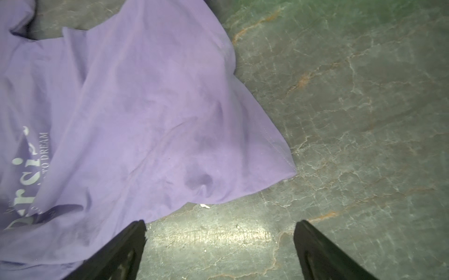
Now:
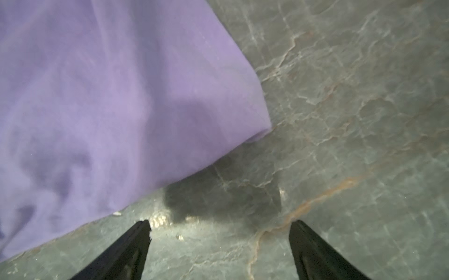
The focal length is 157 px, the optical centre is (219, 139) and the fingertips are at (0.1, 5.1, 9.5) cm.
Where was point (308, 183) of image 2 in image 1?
[310, 210]
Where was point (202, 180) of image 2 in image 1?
[254, 198]
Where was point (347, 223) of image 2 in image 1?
[332, 237]
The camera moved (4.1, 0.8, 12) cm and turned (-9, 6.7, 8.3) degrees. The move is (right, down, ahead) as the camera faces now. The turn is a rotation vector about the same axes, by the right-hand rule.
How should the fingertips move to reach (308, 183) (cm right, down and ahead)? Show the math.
Match in image 1: (310, 210)
Lens distortion: small
Without the rotation = (310, 210) rotated by (9, -6.7, -8.3) degrees = (290, 168)
Parallax in x = 290 − 308 = -18 px
Pixels from centre = 290 − 219 = 71 px
Depth = (focal length × move right − pixels from centre × move ahead) / parallax = (157 × 4.1 − 71 × 12) / (-18) = (643.7 − 852) / (-18) = -208.3 / (-18) = 11.6 cm
Right of the camera ≈ 6.6 cm
Down from the camera ≈ 3.0 cm
From the fingertips = (right, down, depth) − fingertips = (6.6, 3.0, 11.6) − (0.1, 5.1, 9.5) = (6.5, -2.1, 2.1) cm
Between the fingers? no
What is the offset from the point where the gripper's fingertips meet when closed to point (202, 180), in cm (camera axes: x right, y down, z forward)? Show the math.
Match in image 1: (254, 198)
Lens distortion: small
Without the rotation = (254, 198) rotated by (9, -6.7, -8.3) degrees = (240, 166)
Parallax in x = 240 − 202 = 38 px
Pixels from centre = 240 − 219 = 21 px
Depth = (focal length × move right − pixels from centre × move ahead) / parallax = (157 × 4.1 − 21 × 12) / 38 = (643.7 − 252) / 38 = 391.7 / 38 = 10.3 cm
Right of the camera ≈ -1.1 cm
Down from the camera ≈ 2.5 cm
From the fingertips = (right, down, depth) − fingertips = (-1.1, 2.5, 10.3) − (0.1, 5.1, 9.5) = (-1.2, -2.6, 0.8) cm
Between the fingers? no
